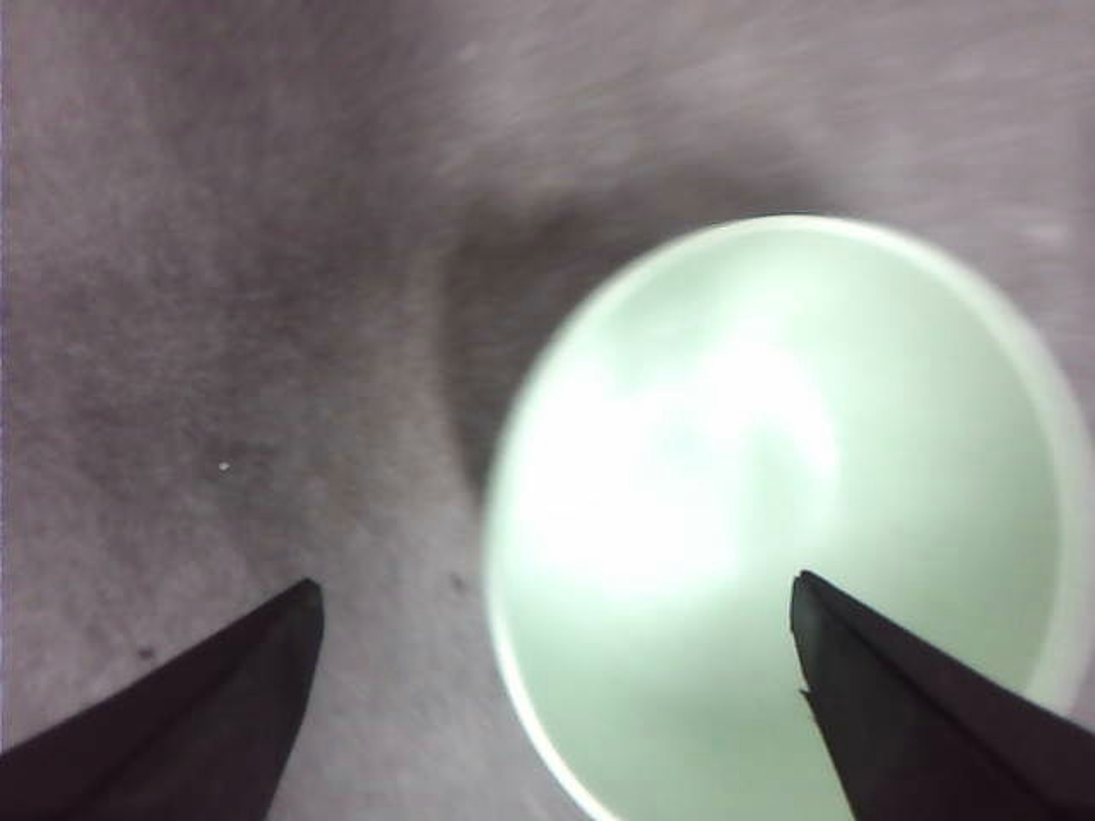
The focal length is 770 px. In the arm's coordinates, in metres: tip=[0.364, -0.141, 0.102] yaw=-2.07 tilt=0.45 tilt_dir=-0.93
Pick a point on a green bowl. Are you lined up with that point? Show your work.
Green bowl: pixel (789, 394)
Spot straight below the gripper: (532, 568)
Offset right in the image ≈ 0.073 m
Offset up in the image ≈ 0.037 m
Image right, in the arm's axes = (cos(yaw), sin(yaw)) = (cos(-2.07), sin(-2.07)) = (-0.479, -0.878)
Image up, in the arm's axes = (-sin(yaw), cos(yaw)) = (0.878, -0.479)
Move = offset right · image right + offset up · image up = 0.073 · (-0.479, -0.878) + 0.037 · (0.878, -0.479) = (-0.002, -0.082) m
Goal = tip + move = (0.364, -0.141) + (-0.002, -0.082) = (0.362, -0.223) m
Distance to move = √((-0.002)² + (-0.082)²) = 0.082 m
Lined up (within 0.02 m)? 0.082 ≥ 0.02, so no
